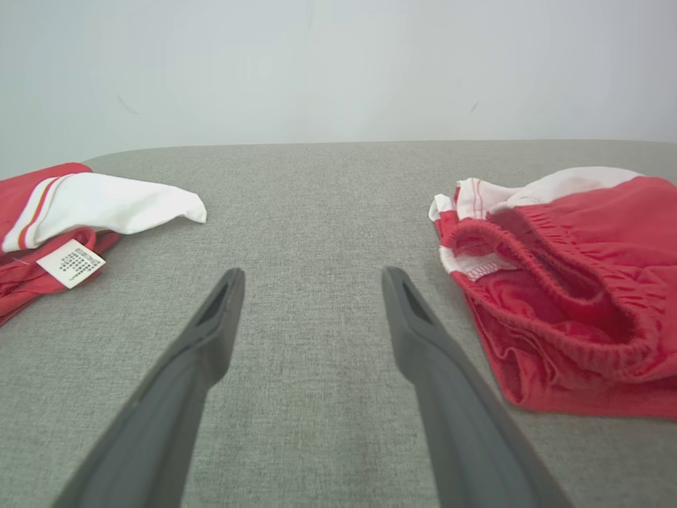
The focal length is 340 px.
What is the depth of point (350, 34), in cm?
52.6
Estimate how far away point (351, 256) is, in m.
0.238
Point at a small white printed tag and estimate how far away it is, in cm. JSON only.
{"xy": [70, 263], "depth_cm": 22.0}
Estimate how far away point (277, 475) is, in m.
0.148
